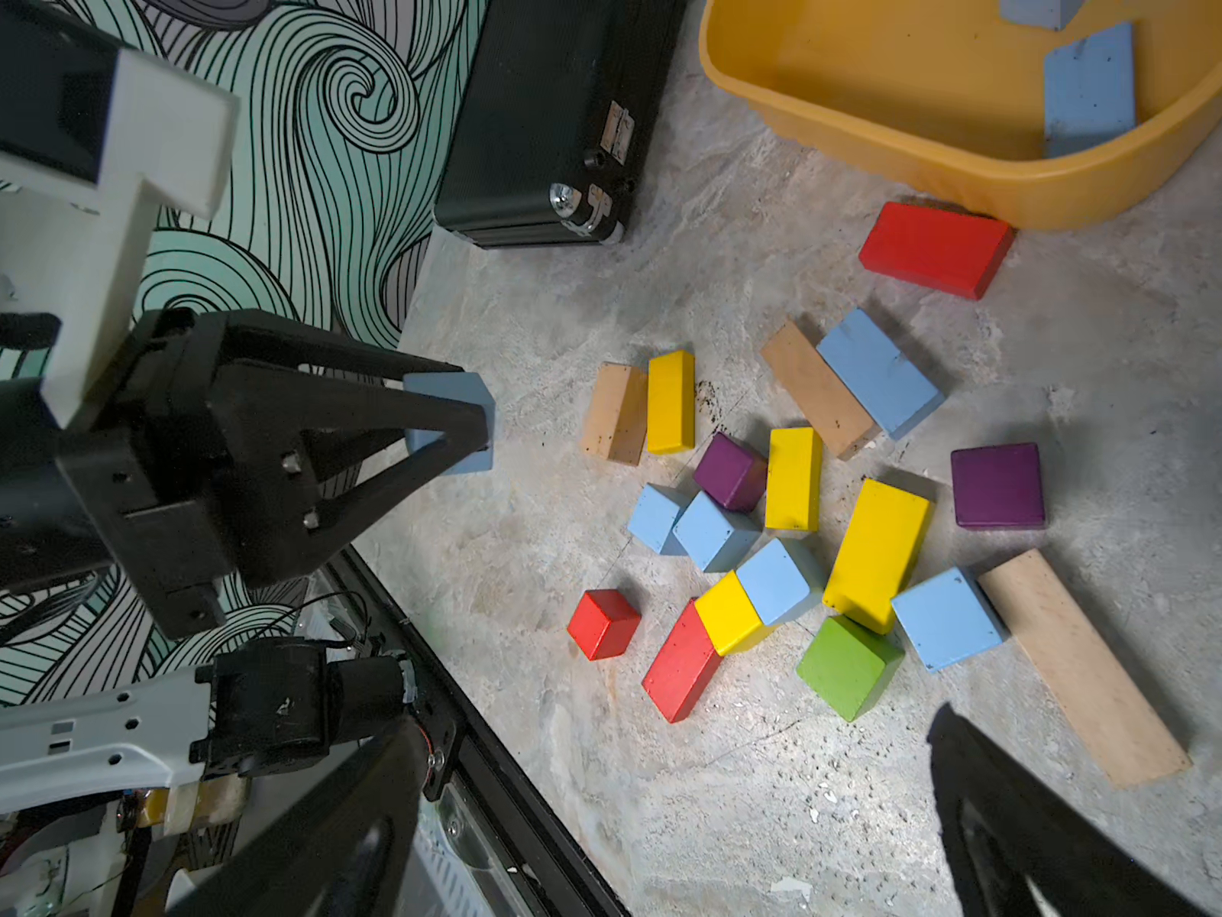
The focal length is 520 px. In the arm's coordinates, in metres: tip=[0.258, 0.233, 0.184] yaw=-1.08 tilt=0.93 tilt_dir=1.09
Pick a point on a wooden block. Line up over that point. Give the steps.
Wooden block: pixel (1111, 714)
Going straight down, the gripper lands at: (890, 669)
Error right in the picture ~ 0.070 m
Error up in the picture ~ -0.010 m
Picture right, in the arm's axes = (cos(yaw), sin(yaw)) = (cos(-1.08), sin(-1.08)) = (0.471, -0.882)
Picture up, in the arm's axes = (-sin(yaw), cos(yaw)) = (0.882, 0.471)
Move = error right * picture right + error up * picture up = 0.070 * (0.471, -0.882) + (-0.010) * (0.882, 0.471) = (0.024, -0.066) m
Target = tip + move = (0.258, 0.233) + (0.024, -0.066) = (0.282, 0.167) m
Distance to move = sqrt(0.024**2 + (-0.066)**2) = 0.070 m
Lined up already (within 0.02 m)? 0.070 >= 0.02, so no
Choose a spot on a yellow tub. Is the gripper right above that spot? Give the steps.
Yellow tub: pixel (903, 84)
Going straight down, the gripper lands at: (890, 669)
Error right in the picture ~ 0.031 m
Error up in the picture ~ 0.276 m
Picture right, in the arm's axes = (cos(yaw), sin(yaw)) = (cos(-1.08), sin(-1.08)) = (0.471, -0.882)
Picture up, in the arm's axes = (-sin(yaw), cos(yaw)) = (0.882, 0.471)
Move = error right * picture right + error up * picture up = 0.031 * (0.471, -0.882) + 0.276 * (0.882, 0.471) = (0.258, 0.103) m
Target = tip + move = (0.258, 0.233) + (0.258, 0.103) = (0.516, 0.336) m
Distance to move = sqrt(0.258**2 + 0.103**2) = 0.278 m
Lined up (within 0.02 m)? 0.278 >= 0.02, so no
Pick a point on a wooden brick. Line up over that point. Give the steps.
Wooden brick: pixel (612, 437)
Going straight down, the gripper lands at: (890, 669)
Error right in the picture ~ -0.157 m
Error up in the picture ~ 0.120 m
Picture right, in the arm's axes = (cos(yaw), sin(yaw)) = (cos(-1.08), sin(-1.08)) = (0.471, -0.882)
Picture up, in the arm's axes = (-sin(yaw), cos(yaw)) = (0.882, 0.471)
Move = error right * picture right + error up * picture up = -0.157 * (0.471, -0.882) + 0.120 * (0.882, 0.471) = (0.032, 0.195) m
Target = tip + move = (0.258, 0.233) + (0.032, 0.195) = (0.290, 0.428) m
Distance to move = sqrt(0.032**2 + 0.195**2) = 0.198 m
Lined up already (within 0.02 m)? 0.198 >= 0.02, so no
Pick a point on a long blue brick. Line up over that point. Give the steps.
Long blue brick: pixel (861, 354)
Going straight down, the gripper lands at: (890, 669)
Error right in the picture ~ -0.001 m
Error up in the picture ~ 0.136 m
Picture right, in the arm's axes = (cos(yaw), sin(yaw)) = (cos(-1.08), sin(-1.08)) = (0.471, -0.882)
Picture up, in the arm's axes = (-sin(yaw), cos(yaw)) = (0.882, 0.471)
Move = error right * picture right + error up * picture up = -0.001 * (0.471, -0.882) + 0.136 * (0.882, 0.471) = (0.119, 0.065) m
Target = tip + move = (0.258, 0.233) + (0.119, 0.065) = (0.377, 0.298) m
Distance to move = sqrt(0.119**2 + 0.065**2) = 0.136 m
Lined up already (within 0.02 m)? 0.136 >= 0.02, so no
